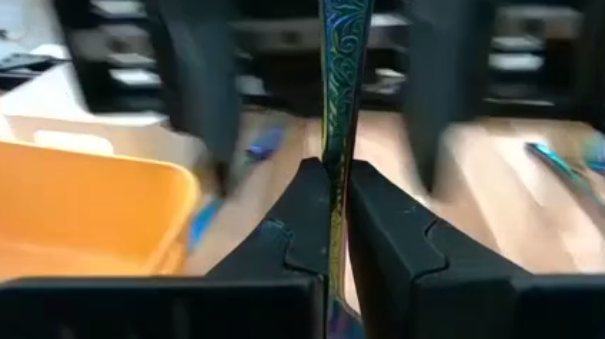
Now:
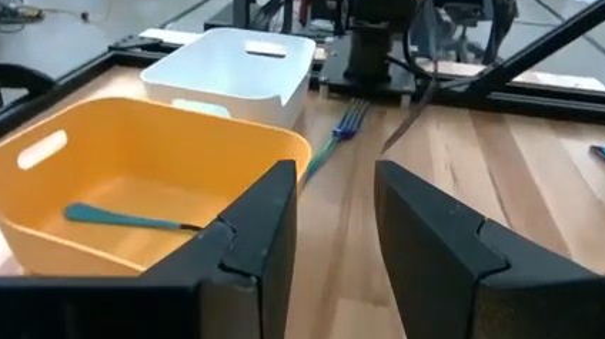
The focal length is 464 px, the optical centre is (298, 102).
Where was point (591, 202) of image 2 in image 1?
[528, 205]
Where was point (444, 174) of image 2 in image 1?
hidden
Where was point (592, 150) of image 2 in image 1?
[527, 147]
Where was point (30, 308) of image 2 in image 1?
on the gripper
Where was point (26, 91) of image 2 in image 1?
out of view
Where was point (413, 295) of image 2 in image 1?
on the gripper
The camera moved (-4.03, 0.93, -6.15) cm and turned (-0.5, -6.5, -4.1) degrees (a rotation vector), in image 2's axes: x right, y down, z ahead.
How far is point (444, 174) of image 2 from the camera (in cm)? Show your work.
Match in image 1: hidden, so can't triangulate
Estimated depth ≈ 46.3 cm
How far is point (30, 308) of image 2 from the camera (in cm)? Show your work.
Match in image 1: it moves with the camera, so can't triangulate
Estimated depth ≈ 3.5 cm
